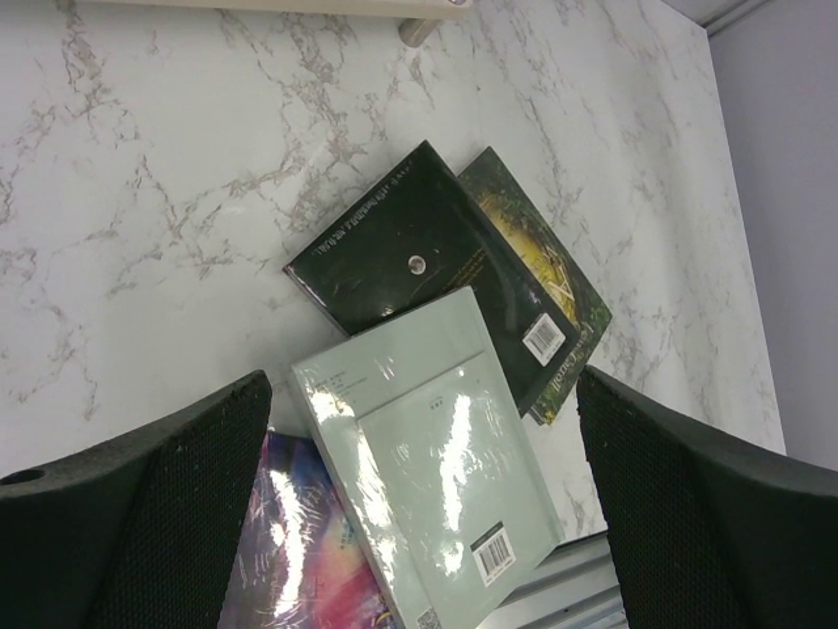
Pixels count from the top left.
<question>Tell me whether the jaws would still fall short of the black book at 417,241 once pushed 140 millimetres along their axis.</question>
<answer>yes</answer>
<question>Along the line the hand is pointing, how far ahead of the fingertips does the pale green book at 409,405 lie (millimetres)? No need to be exact. Tell me briefly.</question>
<answer>Around 91 millimetres to go.</answer>
<question>Project the fingertip-to-white barcode label at 542,340 vector onto the approach axis: how long is it (millimetres)? No need to be exact. Tell me briefly.</question>
<answer>180 millimetres.</answer>
<question>Robot, how far are your fingertips from the barcode sticker at 492,553 (millimetres)? No need to be exact. Tell me briefly.</question>
<answer>264 millimetres, roughly.</answer>
